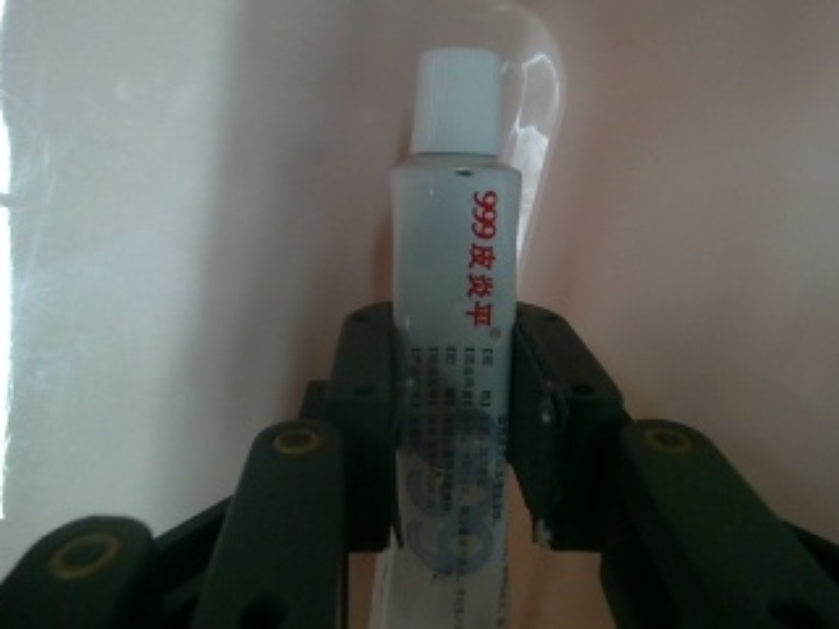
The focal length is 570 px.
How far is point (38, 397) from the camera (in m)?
0.112
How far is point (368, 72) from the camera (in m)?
0.123
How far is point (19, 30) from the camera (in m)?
0.100
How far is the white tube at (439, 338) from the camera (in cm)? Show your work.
Physical size ≈ 1.8 cm
Edges: (396, 337), (508, 340)
Apparent size = √((508 − 396)² + (340 − 337)²) = 112 px
Depth = focal length × physical size ÷ apparent size = 570 × 1.8 ÷ 112 = 9.2 cm
